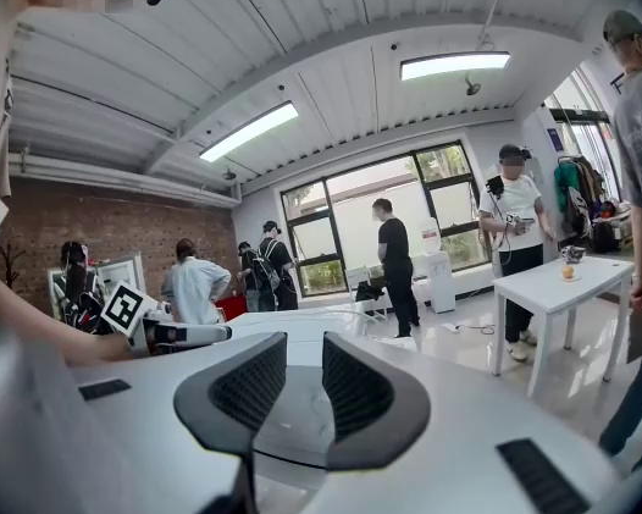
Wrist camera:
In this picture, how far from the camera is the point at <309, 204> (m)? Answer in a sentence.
The camera sees the point at <309, 204> at a depth of 3.5m.

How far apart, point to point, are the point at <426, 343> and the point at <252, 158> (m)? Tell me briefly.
Straight-line distance, the point at <426, 343> to the point at <252, 158>: 3.5m.

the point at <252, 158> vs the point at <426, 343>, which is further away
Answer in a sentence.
Given the point at <252, 158> and the point at <426, 343>, the farther one from the lens is the point at <252, 158>.

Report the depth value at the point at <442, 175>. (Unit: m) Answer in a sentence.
Judging by eye, the point at <442, 175> is 2.8m from the camera.

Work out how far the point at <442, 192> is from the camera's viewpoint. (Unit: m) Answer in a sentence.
The point at <442, 192> has a depth from the camera of 2.8m.

